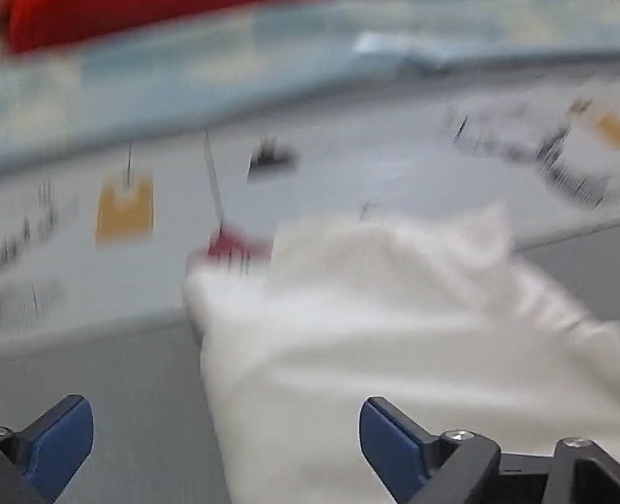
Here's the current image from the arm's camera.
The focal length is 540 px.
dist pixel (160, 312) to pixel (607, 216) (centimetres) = 49.9
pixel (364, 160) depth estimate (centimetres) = 67.2
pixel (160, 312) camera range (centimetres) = 48.8
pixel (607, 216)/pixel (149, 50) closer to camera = pixel (607, 216)
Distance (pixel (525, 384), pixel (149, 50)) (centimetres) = 79.7
